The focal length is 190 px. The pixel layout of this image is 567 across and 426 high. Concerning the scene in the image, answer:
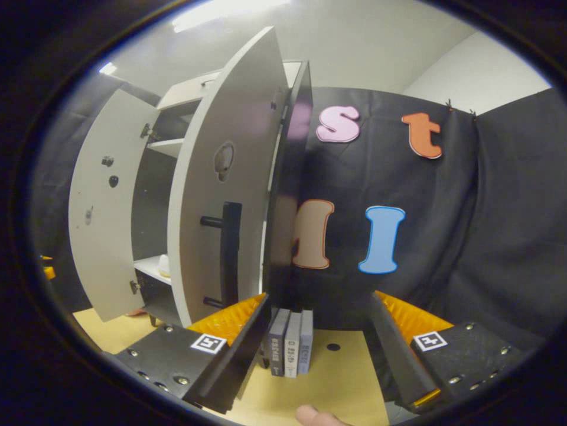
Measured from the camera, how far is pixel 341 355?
1.834 ft

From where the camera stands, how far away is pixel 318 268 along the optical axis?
0.77 meters

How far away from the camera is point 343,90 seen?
0.74 metres

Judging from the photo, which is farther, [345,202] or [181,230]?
[345,202]

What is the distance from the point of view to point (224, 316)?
109 millimetres

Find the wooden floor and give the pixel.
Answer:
(342, 378)

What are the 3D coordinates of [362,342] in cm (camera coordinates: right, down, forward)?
(33.1, 69.4, 63.4)

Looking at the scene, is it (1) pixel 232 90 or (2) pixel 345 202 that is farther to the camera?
(2) pixel 345 202

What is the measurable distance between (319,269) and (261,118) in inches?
27.33

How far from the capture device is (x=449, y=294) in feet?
1.82

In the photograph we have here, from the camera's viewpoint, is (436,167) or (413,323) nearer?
(413,323)

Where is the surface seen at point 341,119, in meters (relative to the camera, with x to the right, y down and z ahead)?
(0.243, -0.484, 0.737)

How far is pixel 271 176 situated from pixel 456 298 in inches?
37.32

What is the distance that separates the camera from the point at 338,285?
2.470 feet

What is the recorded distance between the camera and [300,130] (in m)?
0.52

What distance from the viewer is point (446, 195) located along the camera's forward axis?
584 mm

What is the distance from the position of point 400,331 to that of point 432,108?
1102 mm

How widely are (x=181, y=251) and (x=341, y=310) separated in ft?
2.78
